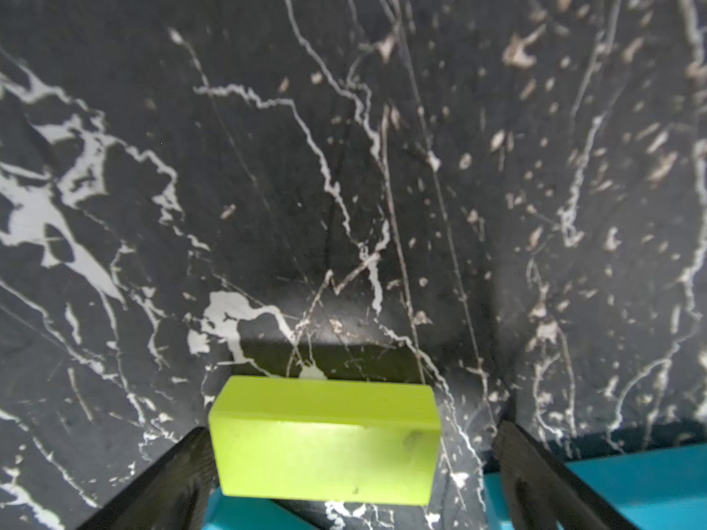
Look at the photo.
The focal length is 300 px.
What's the distance from my viewpoint to the spot at (127, 341) in cm?
8.7
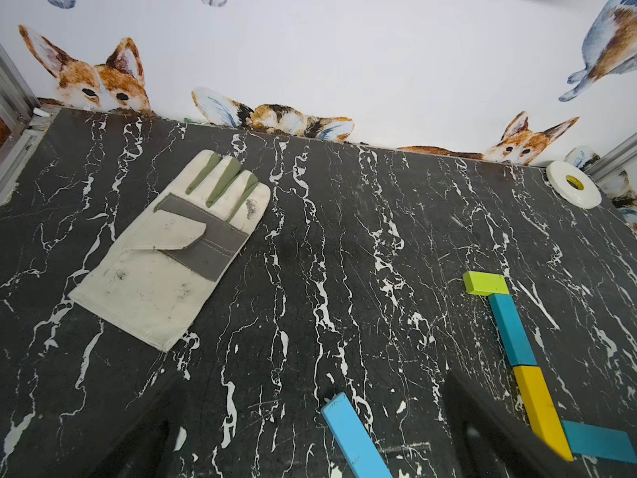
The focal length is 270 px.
What's the distance from my viewpoint to the spot at (244, 438) in cm?
26.0
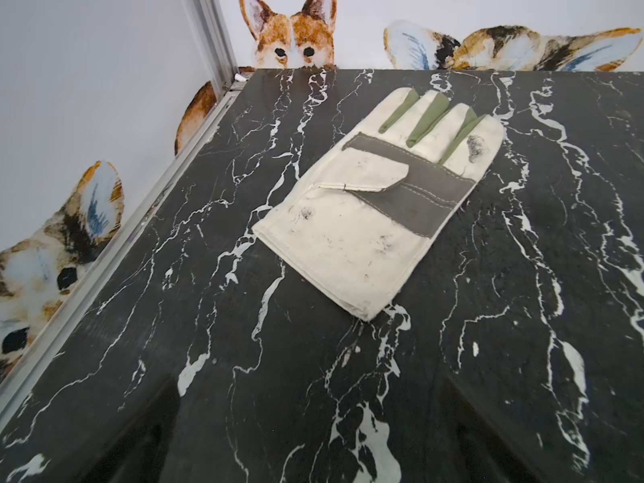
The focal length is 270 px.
What's the distance from my viewpoint to the spot at (501, 162) in cm?
26.0
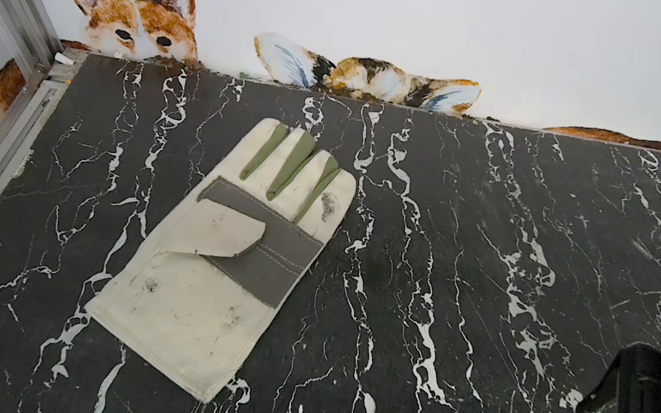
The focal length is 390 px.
What's the distance from my viewpoint to the spot at (381, 202) in cm?
41.1
